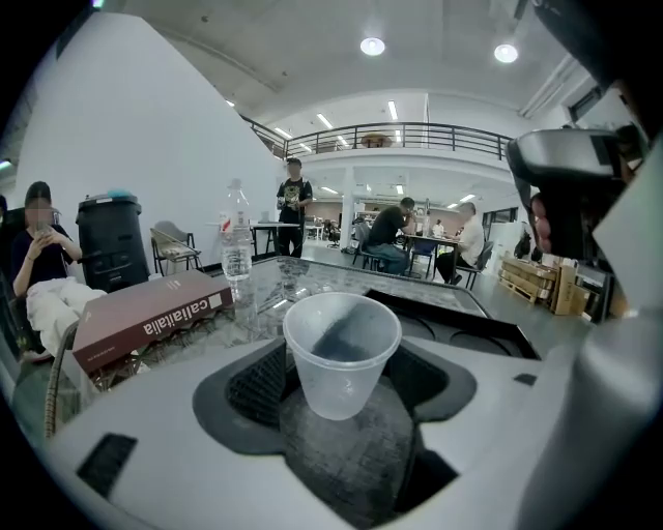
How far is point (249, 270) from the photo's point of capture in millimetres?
352

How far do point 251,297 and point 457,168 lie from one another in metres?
4.434

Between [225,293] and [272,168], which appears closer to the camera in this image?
[225,293]

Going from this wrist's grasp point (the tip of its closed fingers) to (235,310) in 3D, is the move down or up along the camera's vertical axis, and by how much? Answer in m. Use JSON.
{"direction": "down", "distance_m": 0.024}

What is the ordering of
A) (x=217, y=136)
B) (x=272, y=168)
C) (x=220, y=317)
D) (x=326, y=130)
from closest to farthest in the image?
(x=220, y=317) → (x=217, y=136) → (x=272, y=168) → (x=326, y=130)

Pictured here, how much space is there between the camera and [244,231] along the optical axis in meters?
0.315

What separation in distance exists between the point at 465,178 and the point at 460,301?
456.5cm

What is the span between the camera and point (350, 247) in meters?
4.197

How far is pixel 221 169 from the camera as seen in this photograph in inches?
73.26

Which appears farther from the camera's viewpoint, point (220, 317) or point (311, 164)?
point (311, 164)

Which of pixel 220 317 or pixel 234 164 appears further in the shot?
pixel 234 164

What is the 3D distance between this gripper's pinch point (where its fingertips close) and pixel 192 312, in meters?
0.216

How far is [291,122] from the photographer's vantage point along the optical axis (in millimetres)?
5294

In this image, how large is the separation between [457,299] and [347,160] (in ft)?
14.590

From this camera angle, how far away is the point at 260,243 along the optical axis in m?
2.810

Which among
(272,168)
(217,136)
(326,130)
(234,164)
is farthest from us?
(326,130)

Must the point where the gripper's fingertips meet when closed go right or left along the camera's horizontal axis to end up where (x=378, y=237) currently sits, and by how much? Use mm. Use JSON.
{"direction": "right", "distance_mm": 560}

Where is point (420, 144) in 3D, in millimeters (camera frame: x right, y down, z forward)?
(2337, -3223, 3270)

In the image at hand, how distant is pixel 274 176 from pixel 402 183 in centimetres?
399.4

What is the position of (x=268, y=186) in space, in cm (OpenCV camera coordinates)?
(-130.5, -157.2, 285.9)

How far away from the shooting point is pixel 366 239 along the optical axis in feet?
6.508

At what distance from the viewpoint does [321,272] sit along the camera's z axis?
0.440 meters

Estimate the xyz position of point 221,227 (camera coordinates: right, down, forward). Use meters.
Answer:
(-0.243, -0.080, 0.293)

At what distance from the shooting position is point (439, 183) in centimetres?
380.7

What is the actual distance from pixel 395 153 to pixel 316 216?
17.658 ft

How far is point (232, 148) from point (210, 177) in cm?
63.0

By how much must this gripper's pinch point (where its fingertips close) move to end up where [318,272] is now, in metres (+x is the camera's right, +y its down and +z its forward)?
(-0.049, -0.028, 0.329)
